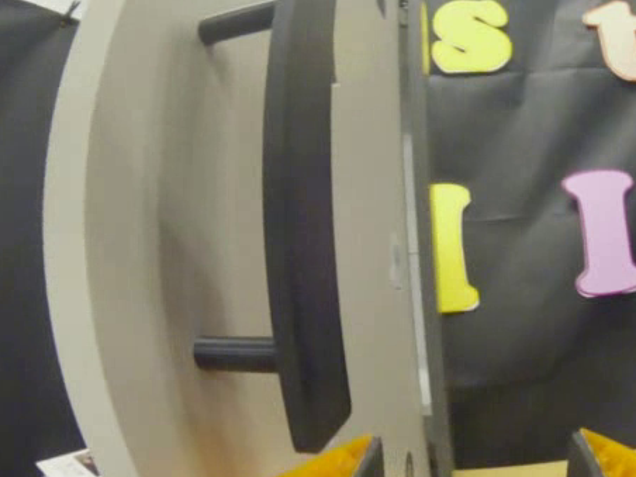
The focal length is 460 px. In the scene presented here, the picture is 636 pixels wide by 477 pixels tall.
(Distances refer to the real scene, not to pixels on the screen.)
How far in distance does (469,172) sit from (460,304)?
0.34 meters

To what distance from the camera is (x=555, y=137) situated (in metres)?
0.90

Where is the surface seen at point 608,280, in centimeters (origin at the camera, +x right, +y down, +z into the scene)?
(60.7, 9.8, 80.3)

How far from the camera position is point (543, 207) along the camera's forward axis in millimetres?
887

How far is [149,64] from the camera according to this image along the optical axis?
0.14 meters

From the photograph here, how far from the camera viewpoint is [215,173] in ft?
0.59

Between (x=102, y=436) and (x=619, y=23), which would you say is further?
(x=619, y=23)

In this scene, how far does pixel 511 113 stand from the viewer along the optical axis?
0.95 metres

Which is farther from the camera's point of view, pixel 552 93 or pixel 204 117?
pixel 552 93

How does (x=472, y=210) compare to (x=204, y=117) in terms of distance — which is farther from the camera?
(x=472, y=210)

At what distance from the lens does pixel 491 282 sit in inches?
35.62

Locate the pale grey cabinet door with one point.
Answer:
(183, 215)

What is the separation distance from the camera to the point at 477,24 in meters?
1.00

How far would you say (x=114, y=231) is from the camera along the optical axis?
0.13 m

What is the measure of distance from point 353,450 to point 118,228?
10.8cm

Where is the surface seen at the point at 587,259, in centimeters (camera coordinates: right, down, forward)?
(56.5, 4.7, 82.9)

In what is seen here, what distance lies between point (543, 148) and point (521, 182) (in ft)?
0.35

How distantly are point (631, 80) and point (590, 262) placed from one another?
20.95 inches
